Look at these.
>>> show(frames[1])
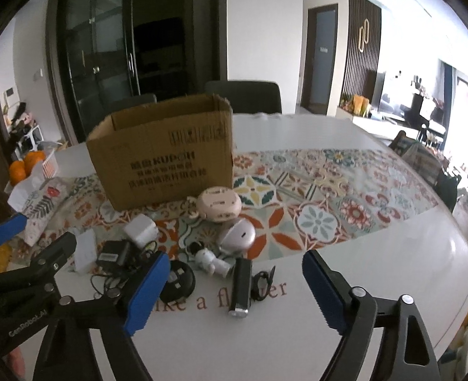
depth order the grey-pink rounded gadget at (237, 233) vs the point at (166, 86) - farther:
the point at (166, 86)
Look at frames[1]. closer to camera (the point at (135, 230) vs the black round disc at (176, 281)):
the black round disc at (176, 281)
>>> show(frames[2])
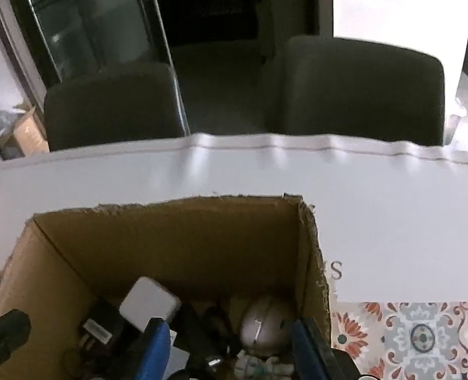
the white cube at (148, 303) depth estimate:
0.26 m
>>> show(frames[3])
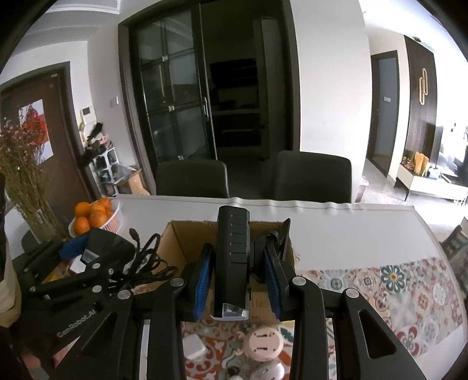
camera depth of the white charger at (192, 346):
0.24 m
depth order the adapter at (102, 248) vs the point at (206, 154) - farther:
the point at (206, 154)
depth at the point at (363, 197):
1.83 m
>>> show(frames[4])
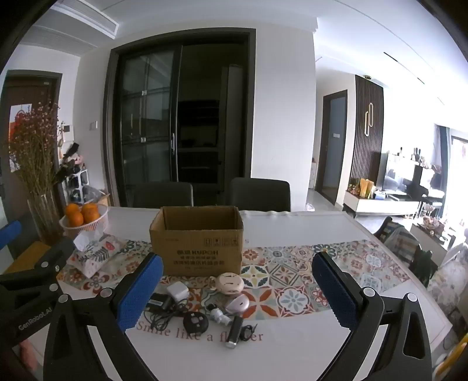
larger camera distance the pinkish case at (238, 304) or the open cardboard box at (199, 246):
the open cardboard box
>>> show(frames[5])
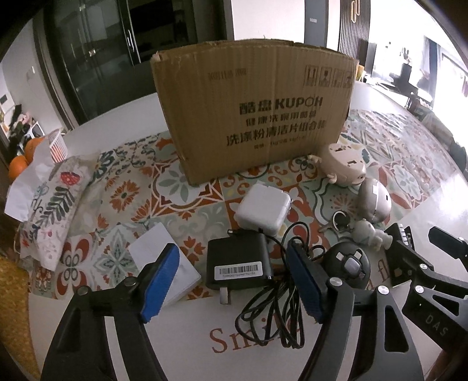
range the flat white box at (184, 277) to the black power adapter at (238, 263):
0.05 m
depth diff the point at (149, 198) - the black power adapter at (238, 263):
0.08 m
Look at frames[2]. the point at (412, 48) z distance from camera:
1.06 m
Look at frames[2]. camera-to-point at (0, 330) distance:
0.10 m
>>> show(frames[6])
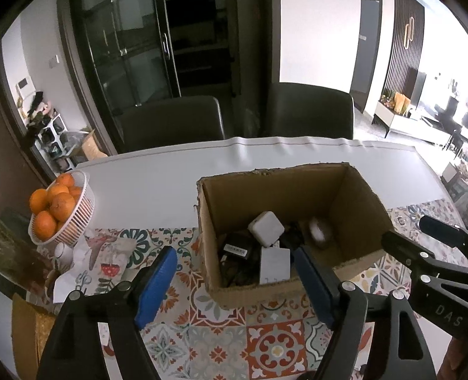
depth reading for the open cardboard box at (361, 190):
0.24 m
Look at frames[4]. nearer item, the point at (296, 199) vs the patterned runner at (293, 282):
the patterned runner at (293, 282)
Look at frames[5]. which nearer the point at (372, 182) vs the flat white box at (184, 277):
the flat white box at (184, 277)
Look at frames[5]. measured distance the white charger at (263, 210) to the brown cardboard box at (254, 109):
0.10 m
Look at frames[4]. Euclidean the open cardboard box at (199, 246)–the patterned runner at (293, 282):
0.28 m
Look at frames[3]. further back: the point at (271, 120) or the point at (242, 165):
the point at (242, 165)
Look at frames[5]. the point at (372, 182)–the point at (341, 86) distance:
0.12 m
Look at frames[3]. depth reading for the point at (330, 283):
0.35 m
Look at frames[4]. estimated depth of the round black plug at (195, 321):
0.30 m
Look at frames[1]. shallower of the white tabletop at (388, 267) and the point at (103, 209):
the white tabletop at (388, 267)
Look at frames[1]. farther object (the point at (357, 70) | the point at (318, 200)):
the point at (357, 70)
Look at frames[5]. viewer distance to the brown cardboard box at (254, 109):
0.16 m
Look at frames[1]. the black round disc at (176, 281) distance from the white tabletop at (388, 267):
0.32 m
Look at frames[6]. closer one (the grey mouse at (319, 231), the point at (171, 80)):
the grey mouse at (319, 231)
